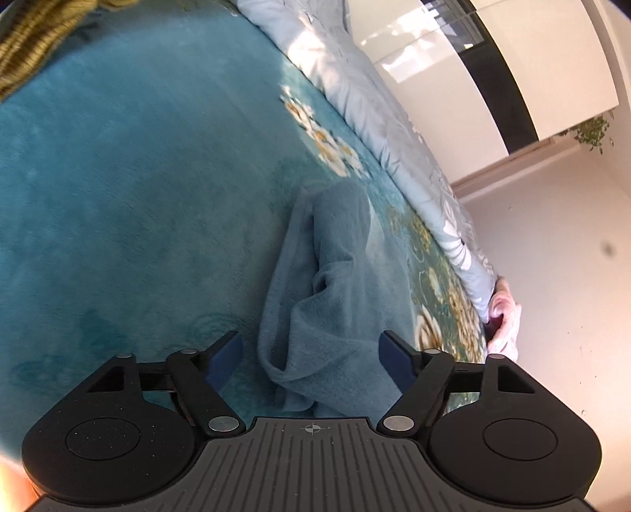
Figure out whether point 497,58 or point 163,370 is nearer the camera. Answer: point 163,370
Which one is farther, camera-wise: point 492,105 or point 234,46? Answer: point 492,105
Guess how far point 137,320 is from the lens. [centimetres] Round it. Answer: 13 centimetres
